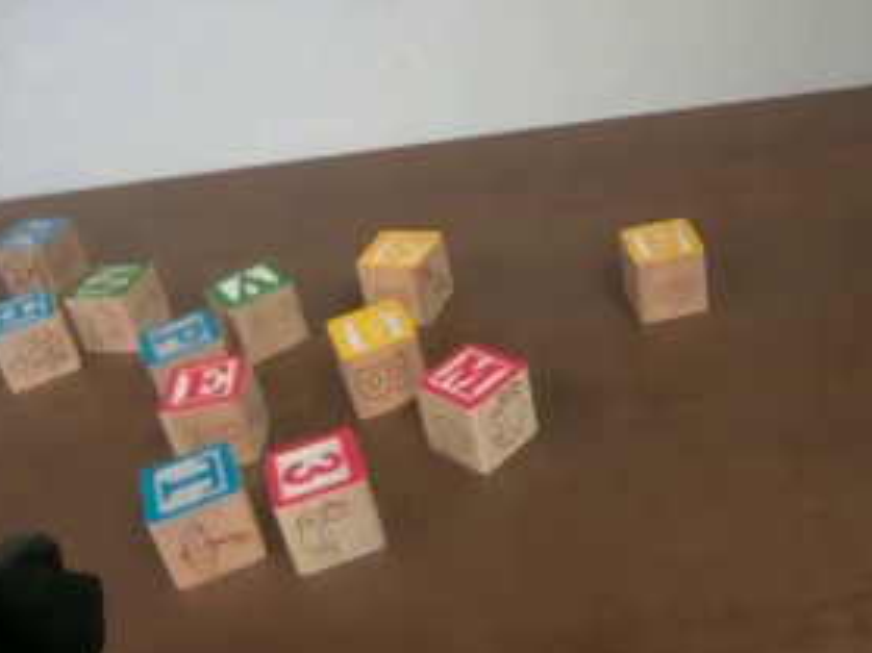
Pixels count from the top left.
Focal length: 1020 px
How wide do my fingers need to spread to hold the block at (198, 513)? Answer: 3.1 centimeters
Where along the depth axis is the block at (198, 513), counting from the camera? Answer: 32.3 centimeters
